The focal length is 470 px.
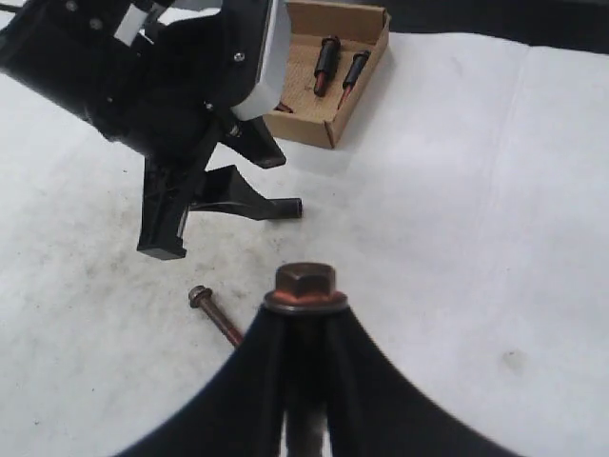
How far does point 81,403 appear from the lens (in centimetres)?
35.6

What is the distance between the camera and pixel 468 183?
38.5 centimetres

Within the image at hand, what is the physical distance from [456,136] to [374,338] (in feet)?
0.635

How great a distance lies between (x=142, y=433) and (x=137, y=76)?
249mm

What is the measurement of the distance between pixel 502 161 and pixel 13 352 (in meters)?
0.437

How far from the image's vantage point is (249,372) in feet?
0.271

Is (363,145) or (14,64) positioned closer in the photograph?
(14,64)

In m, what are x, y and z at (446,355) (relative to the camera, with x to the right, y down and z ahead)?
(0.096, 0.101, 0.318)

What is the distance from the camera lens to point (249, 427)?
66 mm

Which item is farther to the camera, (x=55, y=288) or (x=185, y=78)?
(x=55, y=288)

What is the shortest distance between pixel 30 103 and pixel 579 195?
59.4 centimetres

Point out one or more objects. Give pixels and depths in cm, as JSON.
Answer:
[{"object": "rusty bolt", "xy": [304, 284], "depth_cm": 10.5}, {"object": "cardboard box", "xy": [354, 92], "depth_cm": 43.0}]

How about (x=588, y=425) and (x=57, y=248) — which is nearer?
(x=588, y=425)

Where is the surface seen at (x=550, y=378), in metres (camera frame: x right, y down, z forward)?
(0.155, 0.109, 0.297)

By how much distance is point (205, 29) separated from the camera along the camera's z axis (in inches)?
9.17

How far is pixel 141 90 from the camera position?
23.7 centimetres

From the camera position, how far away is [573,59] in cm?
42.9

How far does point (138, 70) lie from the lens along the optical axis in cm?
23.9
